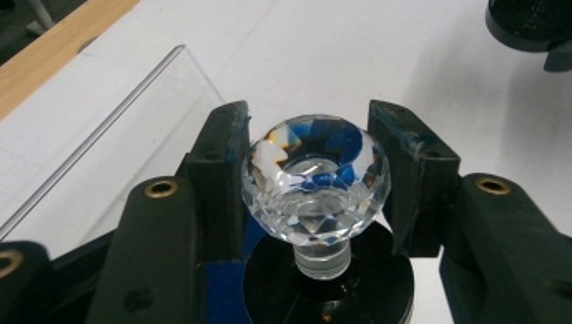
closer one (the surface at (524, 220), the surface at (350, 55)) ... The surface at (524, 220)
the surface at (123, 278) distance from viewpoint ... 56 mm
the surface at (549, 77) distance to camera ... 296 mm
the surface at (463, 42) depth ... 328 mm
